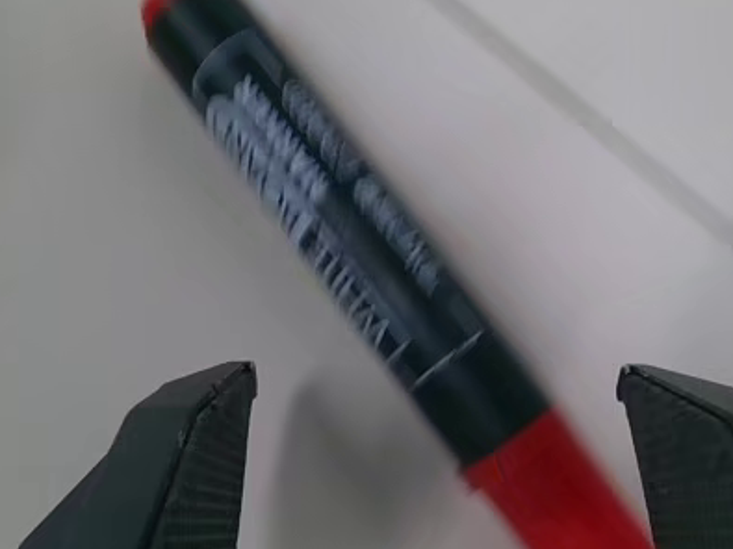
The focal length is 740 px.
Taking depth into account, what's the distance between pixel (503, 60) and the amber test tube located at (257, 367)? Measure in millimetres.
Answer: Not found
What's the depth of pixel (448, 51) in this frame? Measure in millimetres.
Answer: 145
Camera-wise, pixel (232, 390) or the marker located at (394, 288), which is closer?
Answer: pixel (232, 390)
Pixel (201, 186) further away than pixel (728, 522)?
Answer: Yep
